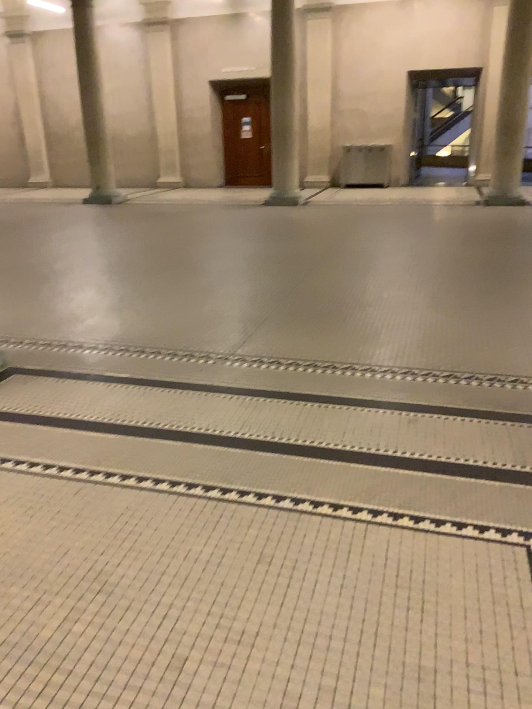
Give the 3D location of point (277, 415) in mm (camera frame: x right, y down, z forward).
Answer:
(67, 375, 3217)

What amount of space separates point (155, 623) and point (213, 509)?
58 cm

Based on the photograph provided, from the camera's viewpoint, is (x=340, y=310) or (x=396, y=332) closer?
(x=396, y=332)

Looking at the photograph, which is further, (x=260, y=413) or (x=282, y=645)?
(x=260, y=413)

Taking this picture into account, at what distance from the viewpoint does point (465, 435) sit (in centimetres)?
295

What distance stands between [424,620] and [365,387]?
1.79 metres

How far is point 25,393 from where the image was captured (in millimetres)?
3574

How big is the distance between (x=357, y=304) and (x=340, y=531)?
3.00 meters

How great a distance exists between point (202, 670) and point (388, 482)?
3.87 feet

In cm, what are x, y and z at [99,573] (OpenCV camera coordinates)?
(-58, 80, 209)

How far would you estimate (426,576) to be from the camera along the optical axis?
6.64 feet

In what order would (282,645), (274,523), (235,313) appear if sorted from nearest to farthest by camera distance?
(282,645)
(274,523)
(235,313)

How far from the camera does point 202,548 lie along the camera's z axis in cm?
220

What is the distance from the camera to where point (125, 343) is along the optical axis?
4.34 meters

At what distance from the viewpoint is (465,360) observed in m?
3.90

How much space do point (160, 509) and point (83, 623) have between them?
0.59m

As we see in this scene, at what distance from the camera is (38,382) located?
3.74 meters

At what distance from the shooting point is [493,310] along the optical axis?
469cm

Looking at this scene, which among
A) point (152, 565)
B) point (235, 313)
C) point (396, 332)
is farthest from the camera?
point (235, 313)

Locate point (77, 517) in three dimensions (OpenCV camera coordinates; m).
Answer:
(-0.76, 0.70, 2.39)

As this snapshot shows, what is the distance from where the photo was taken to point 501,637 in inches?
70.5

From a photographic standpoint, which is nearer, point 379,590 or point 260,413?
point 379,590

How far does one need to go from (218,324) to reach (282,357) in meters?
0.83
